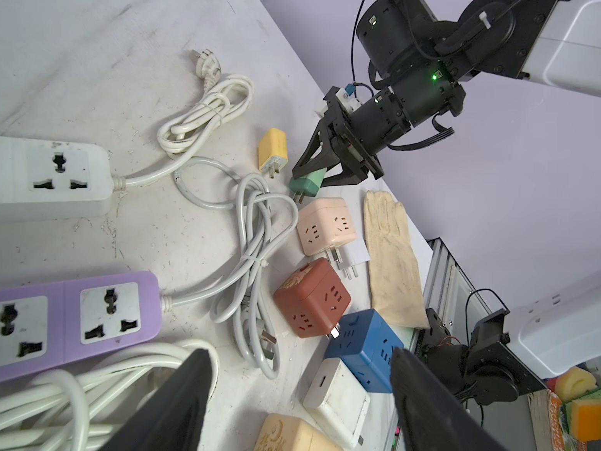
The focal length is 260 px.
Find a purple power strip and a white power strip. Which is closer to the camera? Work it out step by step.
Purple power strip: at (36, 345), depth ≈ 15.2 cm
White power strip: at (7, 179), depth ≈ 17.5 cm
Depths: 15.2 < 17.5
Answer: purple power strip
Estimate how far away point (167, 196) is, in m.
0.27
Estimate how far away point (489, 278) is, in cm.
64.2
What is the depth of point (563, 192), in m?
0.50
